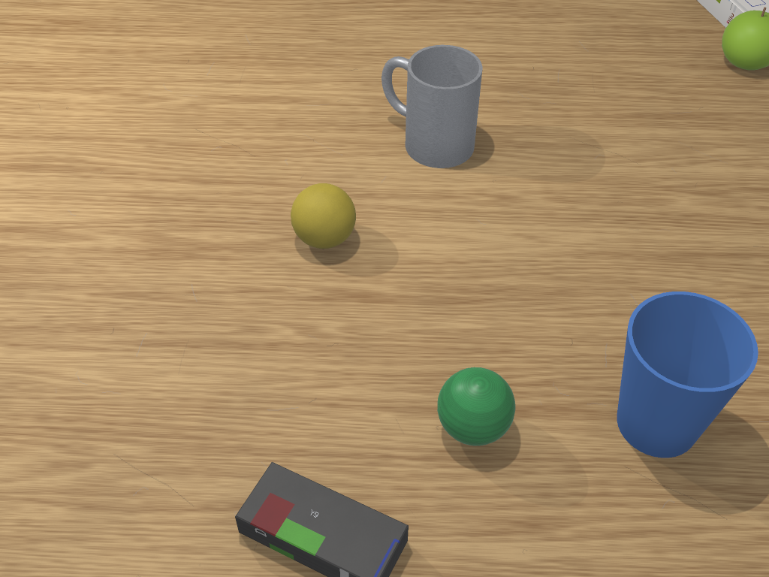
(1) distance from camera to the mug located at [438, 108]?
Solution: Approx. 82.8 cm.
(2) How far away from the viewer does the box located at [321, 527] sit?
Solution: Approx. 60.7 cm.
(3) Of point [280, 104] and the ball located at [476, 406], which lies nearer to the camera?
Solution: The ball located at [476, 406].
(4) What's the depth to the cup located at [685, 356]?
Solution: Approx. 67.6 cm.
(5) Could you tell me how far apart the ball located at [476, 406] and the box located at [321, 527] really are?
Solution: Approx. 13.4 cm.
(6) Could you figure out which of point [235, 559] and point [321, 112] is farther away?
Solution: Point [321, 112].
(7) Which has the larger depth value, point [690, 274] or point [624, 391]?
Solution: Point [690, 274].
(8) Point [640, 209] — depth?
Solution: Approx. 84.6 cm.
